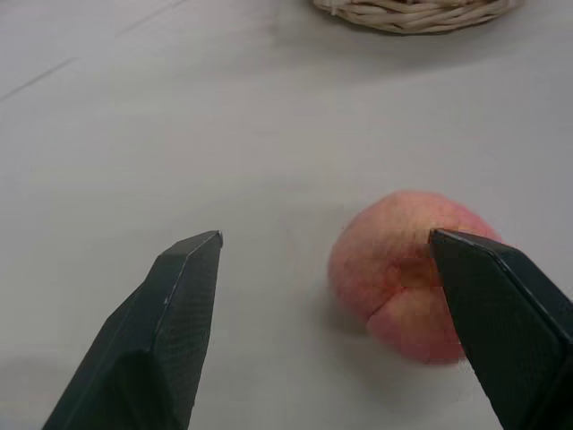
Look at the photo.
[request] i need the depth for the spot at [179, 279]
(in centimeters)
[reply] The camera is 6.8cm from the spot at [179, 279].
[request] Compute the depth of the spot at [525, 338] in camera coordinates. (in centimeters)
[reply] The depth is 6.3cm.
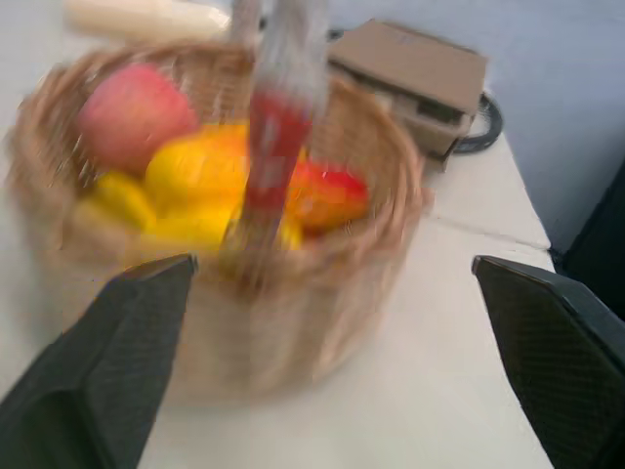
[request] i need the depth for the spot at [73, 160]
(in centimeters)
[reply] The camera is 20.8cm from the spot at [73, 160].
[request] Compute the depth of the spot at [144, 320] in camera coordinates. (in centimeters)
[reply] The depth is 7.0cm.
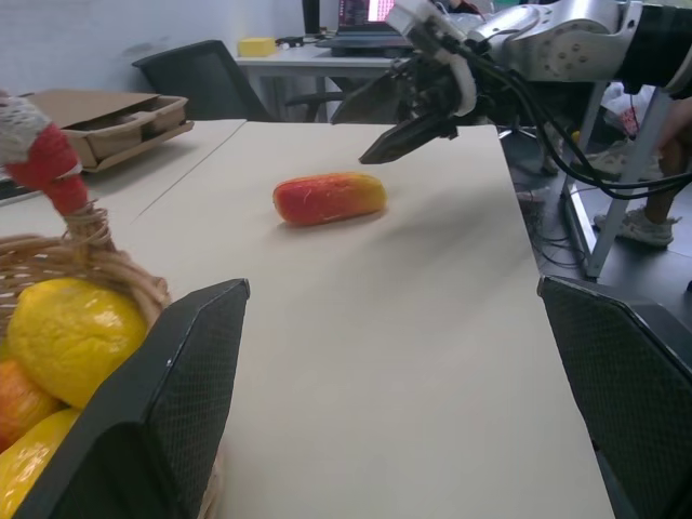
[request] i need the depth for the spot at [438, 223]
(in centimeters)
[reply] The camera is 41.4cm from the spot at [438, 223].
[request] Compute the depth of the spot at [222, 490] in camera coordinates. (in centimeters)
[reply] The depth is 20.1cm.
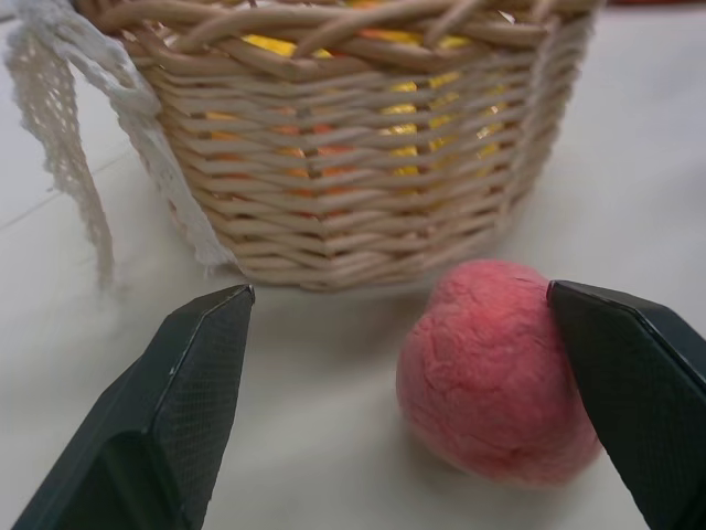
[request] i need the depth for the spot at [555, 310]
(in centimeters)
[reply] The camera is 9.0cm from the spot at [555, 310].
[request] Compute the depth of the spot at [419, 50] in camera coordinates. (in centimeters)
[reply] The depth is 11.4cm.
